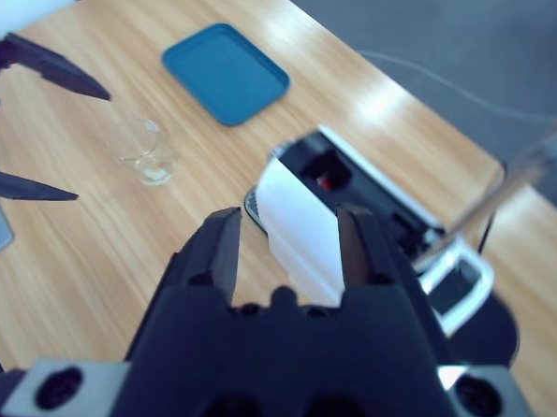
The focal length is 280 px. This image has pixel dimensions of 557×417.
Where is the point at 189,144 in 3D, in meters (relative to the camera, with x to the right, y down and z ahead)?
(-0.158, -0.114, 0.503)

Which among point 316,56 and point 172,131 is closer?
point 172,131

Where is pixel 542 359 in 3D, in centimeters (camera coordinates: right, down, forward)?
(37.5, 21.4, 36.6)

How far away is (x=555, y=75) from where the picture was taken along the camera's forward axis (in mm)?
1653

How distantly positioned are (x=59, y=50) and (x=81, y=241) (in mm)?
446

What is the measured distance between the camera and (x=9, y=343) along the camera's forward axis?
1.218ft

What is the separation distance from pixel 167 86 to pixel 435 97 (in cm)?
153.9

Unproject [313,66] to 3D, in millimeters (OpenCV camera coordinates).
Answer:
(71, -289, 580)

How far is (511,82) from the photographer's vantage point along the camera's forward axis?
5.302ft

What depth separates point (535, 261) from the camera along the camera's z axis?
42.3 cm

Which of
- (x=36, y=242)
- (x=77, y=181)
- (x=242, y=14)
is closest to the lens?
(x=36, y=242)

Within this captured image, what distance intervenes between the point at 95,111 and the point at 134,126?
0.085m

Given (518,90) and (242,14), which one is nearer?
(242,14)

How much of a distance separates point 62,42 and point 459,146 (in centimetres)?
83.3

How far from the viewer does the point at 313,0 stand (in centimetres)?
189.0

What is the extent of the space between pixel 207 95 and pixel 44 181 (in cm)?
31.7

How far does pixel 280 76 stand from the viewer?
22.13 inches

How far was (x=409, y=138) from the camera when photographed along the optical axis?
1.685ft

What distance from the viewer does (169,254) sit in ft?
1.389

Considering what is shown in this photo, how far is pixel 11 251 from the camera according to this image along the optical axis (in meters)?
0.422

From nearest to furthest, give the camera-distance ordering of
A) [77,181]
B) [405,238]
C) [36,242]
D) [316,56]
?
[405,238] < [36,242] < [77,181] < [316,56]

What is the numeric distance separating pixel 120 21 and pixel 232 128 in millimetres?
392

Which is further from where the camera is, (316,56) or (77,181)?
(316,56)
